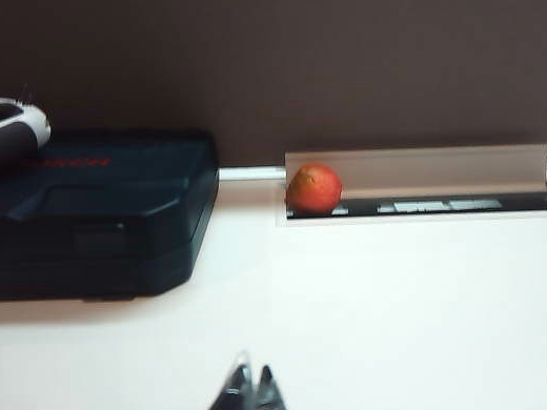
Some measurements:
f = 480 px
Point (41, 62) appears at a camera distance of 65.1 cm.
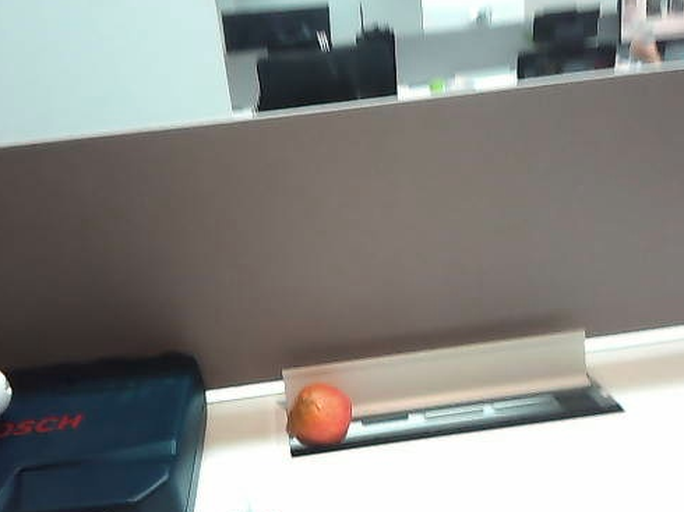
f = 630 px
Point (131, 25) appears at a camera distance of 217.8 cm.
